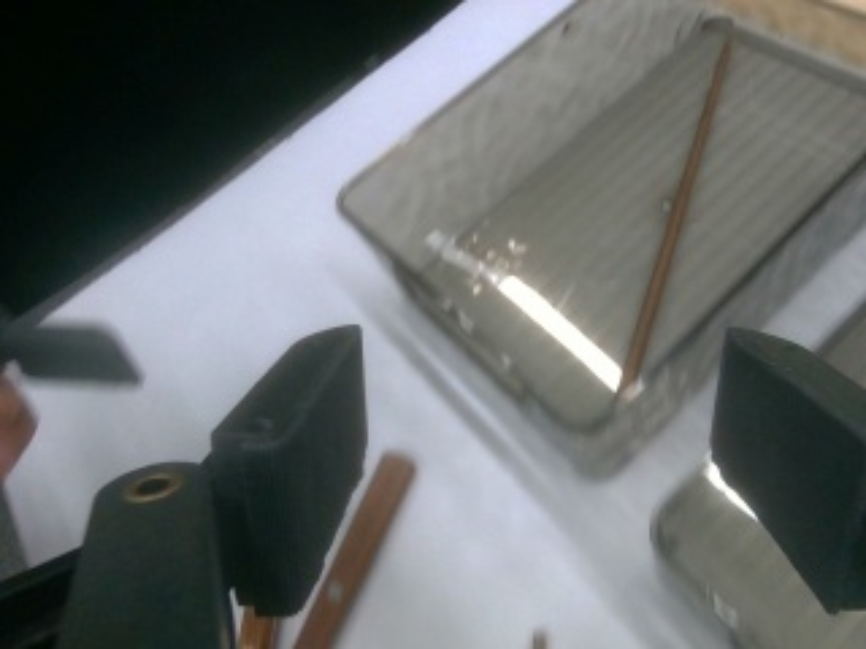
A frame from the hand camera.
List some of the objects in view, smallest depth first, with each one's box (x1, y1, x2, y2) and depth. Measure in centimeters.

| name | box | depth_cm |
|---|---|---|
| brown wooden stick | [295, 454, 414, 649] | 24.5 |
| brown wooden stick | [617, 32, 733, 395] | 28.2 |

